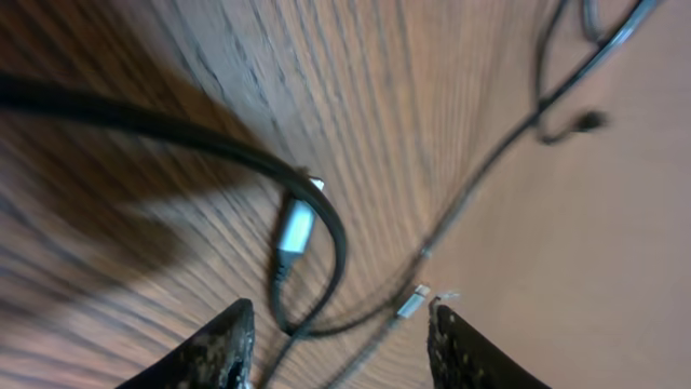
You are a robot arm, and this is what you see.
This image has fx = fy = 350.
Tell me which of pixel (500,93) and the silver plug at (294,229) is more distant from the lens.

pixel (500,93)

In terms of distance to the camera, which is greater: pixel (457,266) or pixel (475,354)?

pixel (457,266)

Depth-wise, which is further back, pixel (94,222) or pixel (423,317)?

pixel (423,317)

Tell me the distance between the camera and pixel (512,76).

roughly 0.177 metres

How far off is pixel (539,310) from whoever took this picture?

roughly 0.679 metres

